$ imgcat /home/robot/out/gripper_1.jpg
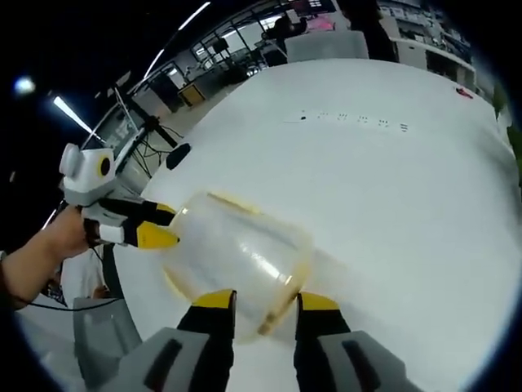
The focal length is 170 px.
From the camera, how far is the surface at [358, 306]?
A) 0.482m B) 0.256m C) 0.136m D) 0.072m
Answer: C
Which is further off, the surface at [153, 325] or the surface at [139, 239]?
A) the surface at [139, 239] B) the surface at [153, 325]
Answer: B
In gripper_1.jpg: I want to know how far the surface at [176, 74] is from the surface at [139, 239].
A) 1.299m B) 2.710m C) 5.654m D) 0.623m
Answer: C
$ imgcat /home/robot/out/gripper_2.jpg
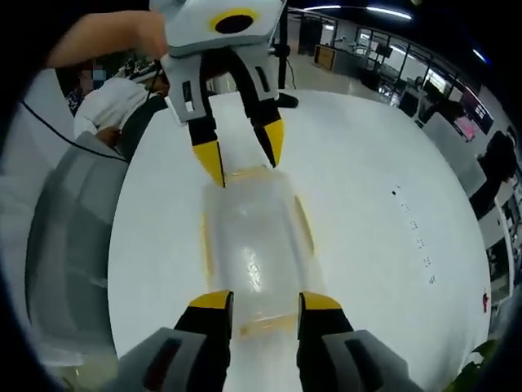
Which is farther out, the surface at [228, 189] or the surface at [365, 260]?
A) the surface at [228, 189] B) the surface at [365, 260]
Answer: A
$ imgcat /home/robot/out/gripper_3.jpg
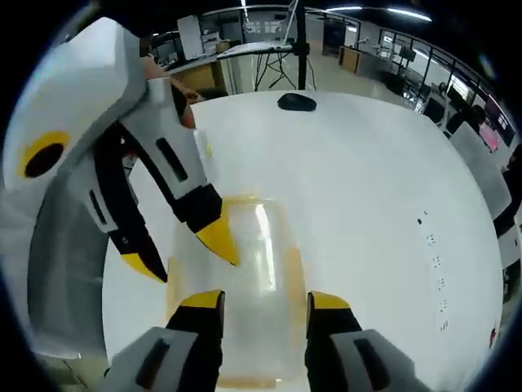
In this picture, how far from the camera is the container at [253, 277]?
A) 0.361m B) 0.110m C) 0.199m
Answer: C
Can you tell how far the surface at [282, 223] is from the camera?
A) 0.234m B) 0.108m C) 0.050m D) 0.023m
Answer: A
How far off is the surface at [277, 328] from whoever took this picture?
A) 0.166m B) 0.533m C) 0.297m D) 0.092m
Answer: A
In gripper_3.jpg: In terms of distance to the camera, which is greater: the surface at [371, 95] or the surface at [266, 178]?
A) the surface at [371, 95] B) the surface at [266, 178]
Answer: A
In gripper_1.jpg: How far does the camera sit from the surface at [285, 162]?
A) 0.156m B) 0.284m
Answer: B
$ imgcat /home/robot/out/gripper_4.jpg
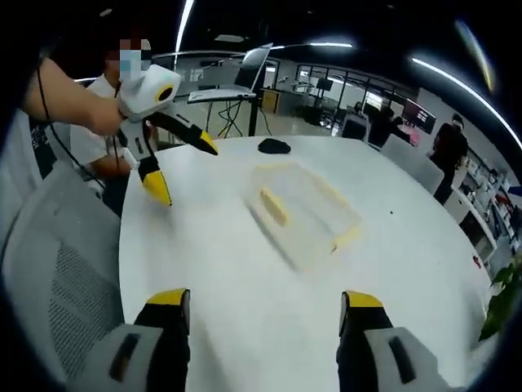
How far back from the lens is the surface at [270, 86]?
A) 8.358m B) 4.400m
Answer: B
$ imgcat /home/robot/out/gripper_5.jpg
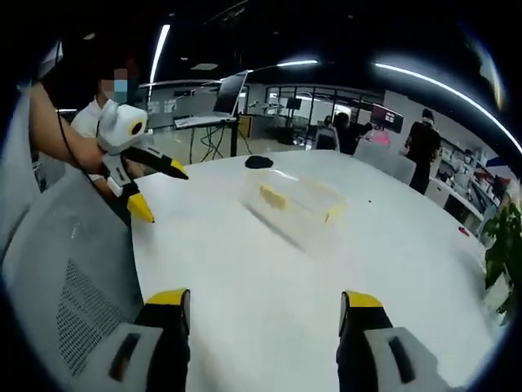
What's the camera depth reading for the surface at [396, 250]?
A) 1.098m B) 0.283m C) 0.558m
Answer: B
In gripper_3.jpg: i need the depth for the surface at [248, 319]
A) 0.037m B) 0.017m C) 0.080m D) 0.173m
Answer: D
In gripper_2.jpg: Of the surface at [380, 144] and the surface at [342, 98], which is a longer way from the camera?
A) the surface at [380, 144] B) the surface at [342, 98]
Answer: B
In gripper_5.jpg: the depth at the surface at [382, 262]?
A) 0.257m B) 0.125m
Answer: A
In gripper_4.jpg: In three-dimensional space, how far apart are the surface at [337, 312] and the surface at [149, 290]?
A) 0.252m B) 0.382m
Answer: A
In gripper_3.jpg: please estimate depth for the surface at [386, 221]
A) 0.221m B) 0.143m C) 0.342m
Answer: A
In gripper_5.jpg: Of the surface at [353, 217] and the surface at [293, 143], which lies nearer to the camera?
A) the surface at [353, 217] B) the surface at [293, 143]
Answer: A
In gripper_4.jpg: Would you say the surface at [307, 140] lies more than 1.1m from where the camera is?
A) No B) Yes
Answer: A
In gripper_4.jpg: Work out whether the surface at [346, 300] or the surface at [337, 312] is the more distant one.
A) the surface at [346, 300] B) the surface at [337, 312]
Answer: B
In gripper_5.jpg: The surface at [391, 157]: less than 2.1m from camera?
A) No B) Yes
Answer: B
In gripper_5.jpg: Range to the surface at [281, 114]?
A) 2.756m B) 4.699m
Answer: B
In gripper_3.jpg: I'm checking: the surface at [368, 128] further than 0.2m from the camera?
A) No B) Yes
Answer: B
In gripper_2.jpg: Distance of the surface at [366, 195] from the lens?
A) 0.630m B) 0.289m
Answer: B
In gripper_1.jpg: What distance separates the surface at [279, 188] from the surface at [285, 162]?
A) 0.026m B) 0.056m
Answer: B
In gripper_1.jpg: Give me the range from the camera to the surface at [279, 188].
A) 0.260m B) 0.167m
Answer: A
